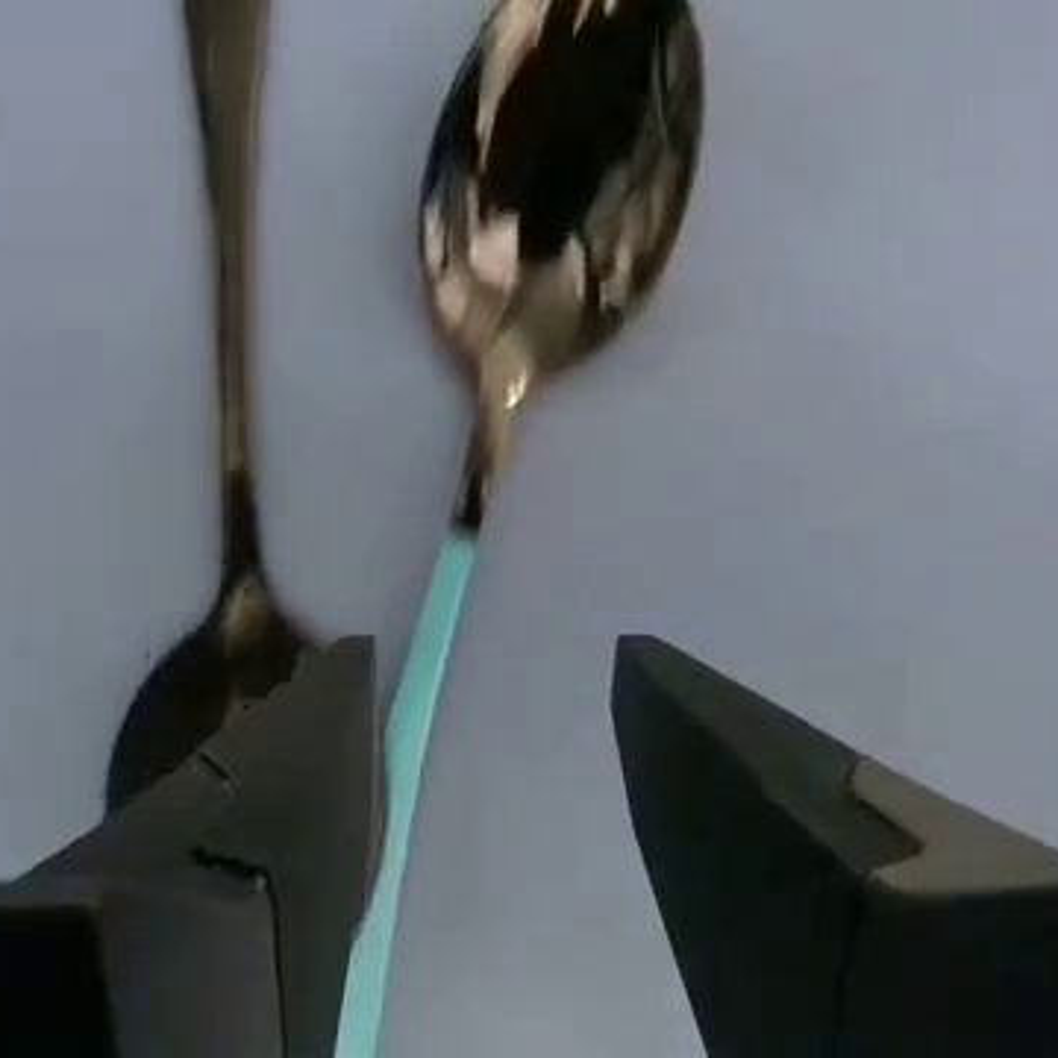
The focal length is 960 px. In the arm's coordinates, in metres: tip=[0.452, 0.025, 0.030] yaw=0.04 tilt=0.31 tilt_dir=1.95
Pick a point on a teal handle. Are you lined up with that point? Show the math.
Teal handle: pixel (433, 630)
Spot straight below the gripper: (527, 638)
Offset right in the picture ≈ -0.013 m
Offset up in the picture ≈ 0.002 m
Picture right, in the arm's axes = (cos(yaw), sin(yaw)) = (cos(0.04), sin(0.04)) = (0.999, 0.040)
Picture up, in the arm's axes = (-sin(yaw), cos(yaw)) = (-0.040, 0.999)
Move = offset right × picture right + offset up × picture up = -0.013 × (0.999, 0.040) + 0.002 × (-0.040, 0.999) = (-0.013, 0.001) m
New position = tip + move = (0.452, 0.025) + (-0.013, 0.001) = (0.439, 0.026) m
Length of the move = √((-0.013)² + 0.001²) = 0.013 m
Lined up (within 0.02 m)? 0.013 < 0.02, so yes
